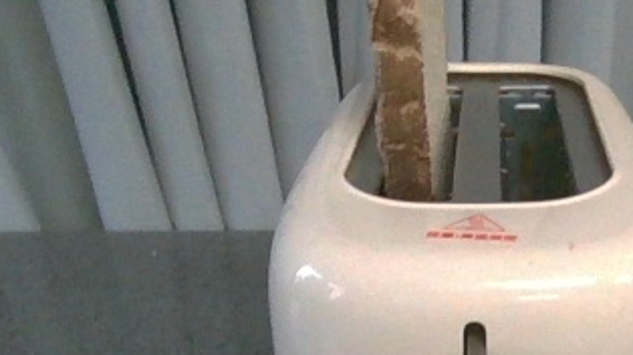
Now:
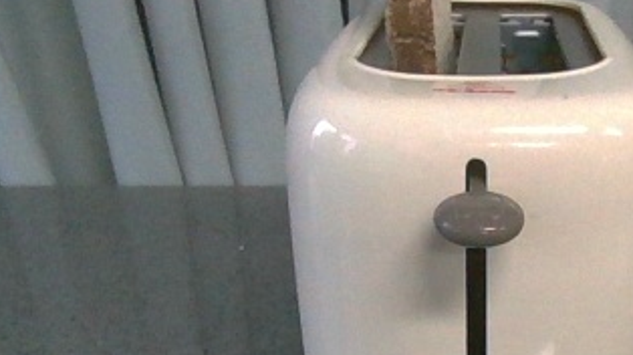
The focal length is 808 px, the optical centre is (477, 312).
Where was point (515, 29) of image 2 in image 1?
[514, 102]
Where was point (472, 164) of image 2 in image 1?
[470, 327]
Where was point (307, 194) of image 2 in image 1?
[292, 345]
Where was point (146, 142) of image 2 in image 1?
[132, 188]
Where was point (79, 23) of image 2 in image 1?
[60, 69]
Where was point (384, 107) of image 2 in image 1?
[373, 258]
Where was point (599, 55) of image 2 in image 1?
[604, 156]
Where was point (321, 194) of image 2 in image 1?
[307, 347]
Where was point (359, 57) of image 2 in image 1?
[348, 170]
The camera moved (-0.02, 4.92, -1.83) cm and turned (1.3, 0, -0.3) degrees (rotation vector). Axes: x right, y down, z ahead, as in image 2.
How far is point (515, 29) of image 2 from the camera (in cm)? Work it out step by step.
Match in image 1: (514, 102)
Lens distortion: small
Without the rotation = (514, 102) rotated by (-1.3, 0, 0.3) degrees = (515, 122)
Shift in y = 122 − 29 = 93 px
Pixels from centre = 122 − 312 = -190 px
Depth = (focal length × move down − pixels from centre × move ahead) ÷ shift = (808 × 4.92 − (-190) × (-1.83)) ÷ 93 = (3975.36 − 347.7) ÷ 93 = 3627.66 ÷ 93 = 39.0 cm
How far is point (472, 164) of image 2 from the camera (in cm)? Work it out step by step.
Match in image 1: (470, 327)
Lens distortion: small
Without the rotation = (470, 327) rotated by (-1.3, 0, 0.3) degrees = (470, 345)
Shift in y = 345 − 164 = 181 px
Pixels from centre = 345 − 312 = 33 px
Depth = (focal length × move down − pixels from centre × move ahead) ÷ shift = (808 × 4.92 − 33 × (-1.83)) ÷ 181 = (3975.36 − (-60.39)) ÷ 181 = 4035.75 ÷ 181 = 22.3 cm
